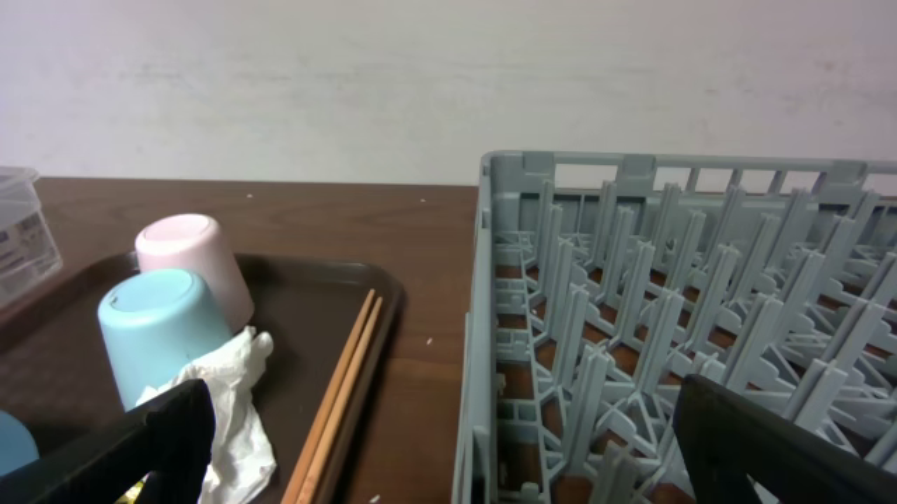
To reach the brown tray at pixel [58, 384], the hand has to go left.
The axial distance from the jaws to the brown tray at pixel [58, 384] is 17 cm.
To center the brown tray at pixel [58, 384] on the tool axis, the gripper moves 27 cm to the left and 14 cm down.
